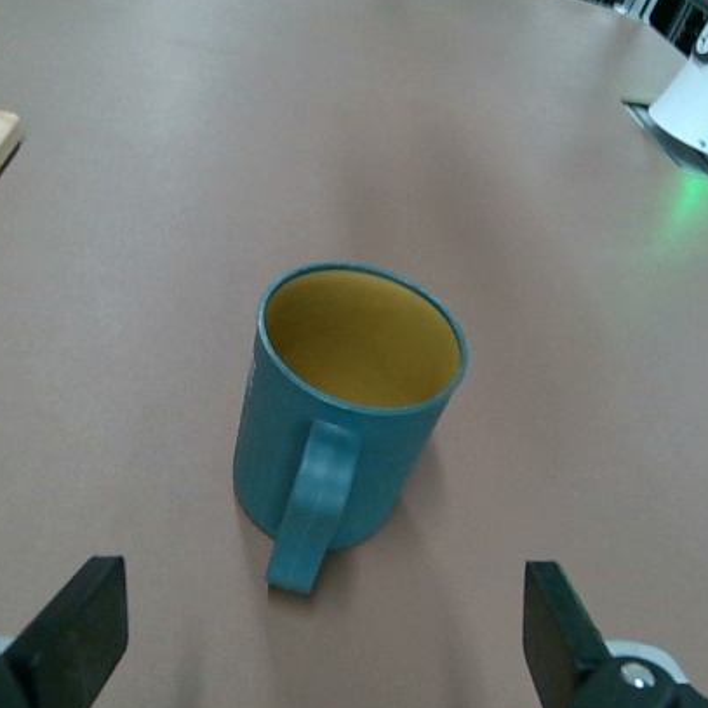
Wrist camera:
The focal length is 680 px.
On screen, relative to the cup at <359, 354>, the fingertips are lower.
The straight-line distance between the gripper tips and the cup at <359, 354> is 0.14 m.
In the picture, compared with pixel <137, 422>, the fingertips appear lower.
